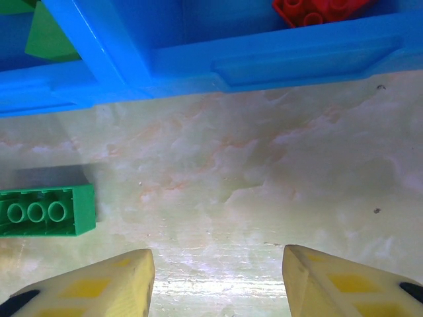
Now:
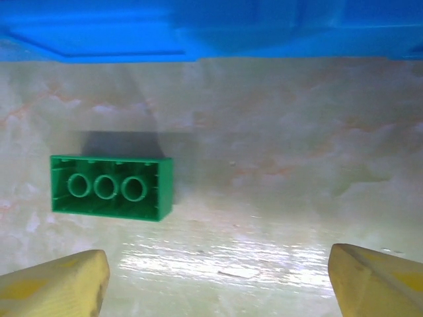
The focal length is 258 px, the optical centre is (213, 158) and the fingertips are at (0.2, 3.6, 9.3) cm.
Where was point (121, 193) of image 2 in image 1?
[48, 216]
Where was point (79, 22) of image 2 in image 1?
out of view
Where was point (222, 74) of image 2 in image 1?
[126, 113]
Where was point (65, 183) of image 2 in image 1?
[5, 213]
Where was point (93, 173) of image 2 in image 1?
[27, 202]
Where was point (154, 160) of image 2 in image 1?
[71, 187]
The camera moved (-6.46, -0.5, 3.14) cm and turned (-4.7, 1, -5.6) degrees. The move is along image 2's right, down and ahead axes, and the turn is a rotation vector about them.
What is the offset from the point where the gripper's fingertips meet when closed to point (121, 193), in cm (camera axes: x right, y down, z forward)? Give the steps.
Match in image 1: (48, 216)
Lens distortion: small
With the camera's turn undone = (48, 216) rotated by (4.7, -1, 5.6) degrees = (40, 178)
Disparity in x = 40 - 121 = -81 px
Pixels from centre = 40 - 213 = -173 px
Depth = (focal length · move right - pixels from centre · move ahead) / disparity = (258 · (-6.46) - (-173) · 3.14) / (-81) = (-1666.68 - (-543.22)) / (-81) = -1123.46 / (-81) = 13.9 cm
Right of the camera = (x - centre x) · depth / focal length = (121 - 213) · 13.9 / 258 = -5.0 cm
Down from the camera = (y - centre y) · depth / focal length = (193 - 158) · 13.9 / 258 = 1.9 cm
From the fingertips = (right, down, depth) - fingertips = (-5.0, 1.9, 13.9) - (0.2, 3.6, 9.3) = (-5.2, -1.7, 4.6) cm
Between the fingers? no
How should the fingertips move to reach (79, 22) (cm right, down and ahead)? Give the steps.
Match in image 1: out of view, so can't triangulate
Depth ≈ 9.7 cm
Right of the camera = (x - centre x) · depth / focal length = (79 - 213) · 9.7 / 258 = -5.0 cm
Down from the camera = (y - centre y) · depth / focal length = (22 - 158) · 9.7 / 258 = -5.1 cm
From the fingertips = (right, down, depth) - fingertips = (-5.0, -5.1, 9.7) - (0.2, 3.6, 9.3) = (-5.2, -8.7, 0.4) cm
Between the fingers? no
